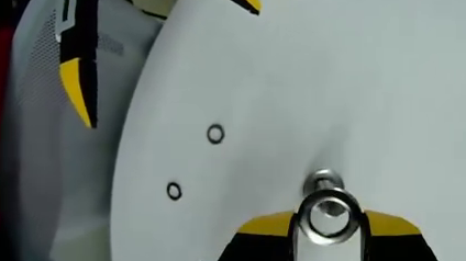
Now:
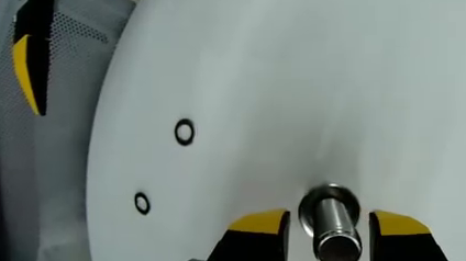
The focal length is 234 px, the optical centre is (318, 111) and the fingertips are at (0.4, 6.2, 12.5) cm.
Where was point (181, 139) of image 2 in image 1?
[212, 140]
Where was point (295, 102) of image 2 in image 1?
[301, 115]
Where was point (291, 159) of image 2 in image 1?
[298, 157]
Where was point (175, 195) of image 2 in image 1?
[205, 184]
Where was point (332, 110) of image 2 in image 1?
[329, 122]
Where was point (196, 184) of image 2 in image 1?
[223, 175]
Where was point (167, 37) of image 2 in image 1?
[197, 59]
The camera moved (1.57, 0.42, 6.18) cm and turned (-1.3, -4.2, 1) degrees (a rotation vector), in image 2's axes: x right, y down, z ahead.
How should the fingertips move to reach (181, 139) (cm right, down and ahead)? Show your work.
Match in image 1: (212, 140)
Lens distortion: too large to triangulate
Depth ≈ 14.5 cm
Right of the camera ≈ -9.8 cm
Down from the camera ≈ 2.0 cm
Offset = (right, down, depth) − fingertips = (-9.8, 2.0, 14.5) − (0.4, 6.2, 12.5) = (-10.2, -4.2, 2.0) cm
If I closed now, would that point be between the fingertips? no
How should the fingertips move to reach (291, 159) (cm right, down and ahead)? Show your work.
Match in image 1: (298, 157)
Lens distortion: small
Corrected for the turn = (298, 157) rotated by (1.3, 4.2, -1) degrees = (316, 152)
Parallax in x = 316 − 291 = 25 px
Pixels from centre = 316 − 318 = -2 px
Depth = (focal length × move right − pixels from centre × move ahead) / parallax = (234 × 1.57 − (-2) × 6.18) / 25 = (367.38 − (-12.36)) / 25 = 379.74 / 25 = 15.2 cm
Right of the camera = (x − centre x) × depth / focal length = (291 − 318) × 15.2 / 234 = -1.8 cm
Down from the camera = (y − centre y) × depth / focal length = (159 − 111) × 15.2 / 234 = 3.1 cm
Offset = (right, down, depth) − fingertips = (-1.8, 3.1, 15.2) − (0.4, 6.2, 12.5) = (-2.2, -3.1, 2.7) cm
If I closed now, would that point be between the fingertips? no
